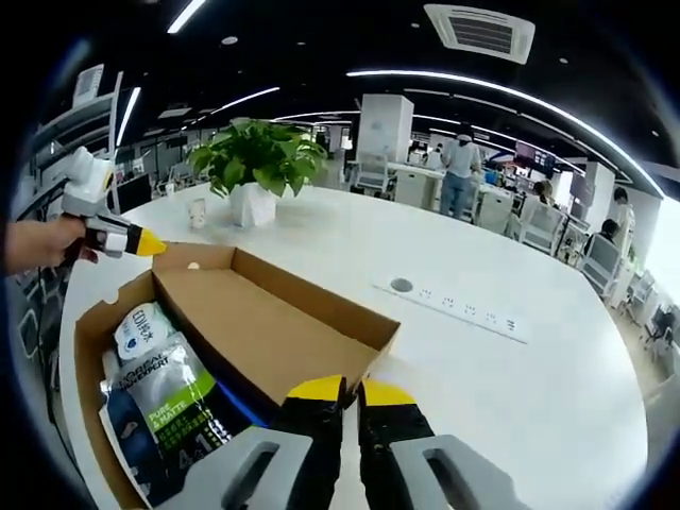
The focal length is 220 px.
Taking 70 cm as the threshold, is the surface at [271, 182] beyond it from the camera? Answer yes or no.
no
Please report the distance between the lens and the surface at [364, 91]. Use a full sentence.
The camera sees the surface at [364, 91] at a depth of 402.6 cm.
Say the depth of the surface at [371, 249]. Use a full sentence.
From where the picture was taken, the surface at [371, 249] is about 50.4 cm away.
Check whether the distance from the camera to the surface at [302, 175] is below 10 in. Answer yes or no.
no
